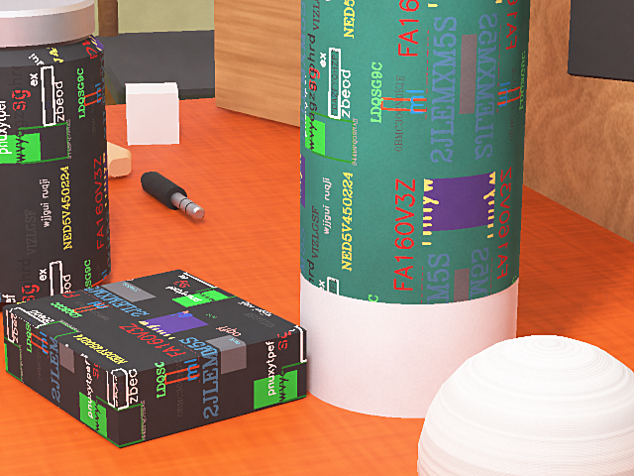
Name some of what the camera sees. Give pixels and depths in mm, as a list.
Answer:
- box (154,355): 532 mm
- block (152,113): 913 mm

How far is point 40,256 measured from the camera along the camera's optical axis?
2.100 feet

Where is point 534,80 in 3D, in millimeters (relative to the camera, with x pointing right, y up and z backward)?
(108, 78, -816)

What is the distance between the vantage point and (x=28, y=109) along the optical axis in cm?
62.2

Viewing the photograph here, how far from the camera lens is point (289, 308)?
0.654m

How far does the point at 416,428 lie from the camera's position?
1.775 feet

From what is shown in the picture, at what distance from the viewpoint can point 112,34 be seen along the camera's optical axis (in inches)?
91.32

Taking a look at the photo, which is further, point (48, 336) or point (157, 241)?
point (157, 241)

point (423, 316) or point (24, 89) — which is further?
point (24, 89)

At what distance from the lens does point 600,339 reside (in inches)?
24.50

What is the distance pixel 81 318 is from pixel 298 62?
15.74 inches

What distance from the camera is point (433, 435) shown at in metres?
0.425

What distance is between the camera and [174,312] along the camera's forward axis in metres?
0.572

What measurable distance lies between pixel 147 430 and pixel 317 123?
11.4 centimetres

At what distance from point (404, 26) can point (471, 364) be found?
128 mm

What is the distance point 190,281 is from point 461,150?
13.0 cm

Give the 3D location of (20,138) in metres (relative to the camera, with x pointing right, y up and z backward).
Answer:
(-0.112, 0.038, -0.624)

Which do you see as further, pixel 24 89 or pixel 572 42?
pixel 24 89
